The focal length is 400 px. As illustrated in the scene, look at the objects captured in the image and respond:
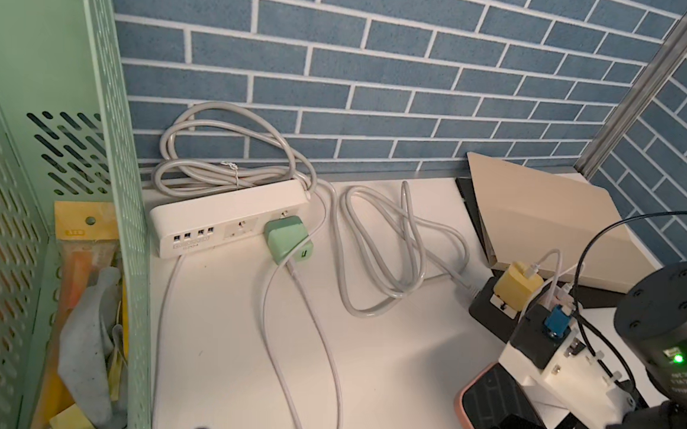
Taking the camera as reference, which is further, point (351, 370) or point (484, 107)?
point (484, 107)

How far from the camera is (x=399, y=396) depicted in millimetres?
395

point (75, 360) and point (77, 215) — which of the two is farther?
point (77, 215)

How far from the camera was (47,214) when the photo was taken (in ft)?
1.381

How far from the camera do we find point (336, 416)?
14.77 inches

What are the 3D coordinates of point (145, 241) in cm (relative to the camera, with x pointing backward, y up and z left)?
(-43.3, -2.4, 19.0)

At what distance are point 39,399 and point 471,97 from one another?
564 mm

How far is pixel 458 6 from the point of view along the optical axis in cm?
46.9

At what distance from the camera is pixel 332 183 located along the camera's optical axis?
553 mm

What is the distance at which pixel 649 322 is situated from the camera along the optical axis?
18.0 centimetres

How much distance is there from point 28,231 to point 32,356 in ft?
0.322

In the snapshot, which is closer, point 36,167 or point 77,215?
point 36,167

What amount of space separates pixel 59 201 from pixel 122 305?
0.120 metres

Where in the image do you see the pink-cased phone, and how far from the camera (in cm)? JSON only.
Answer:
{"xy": [487, 399], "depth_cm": 33.3}

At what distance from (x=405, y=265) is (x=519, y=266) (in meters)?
0.141

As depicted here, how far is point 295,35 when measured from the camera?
1.480 feet

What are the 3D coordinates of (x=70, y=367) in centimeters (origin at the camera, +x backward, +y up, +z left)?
(-33.4, -10.5, 19.7)

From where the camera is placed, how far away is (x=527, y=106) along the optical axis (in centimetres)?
62.8
